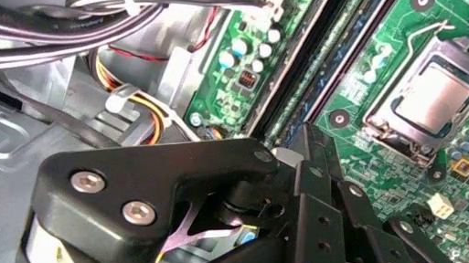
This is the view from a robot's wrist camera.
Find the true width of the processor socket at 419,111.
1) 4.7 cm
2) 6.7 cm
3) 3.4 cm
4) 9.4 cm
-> 2
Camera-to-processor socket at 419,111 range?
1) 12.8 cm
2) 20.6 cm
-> 2
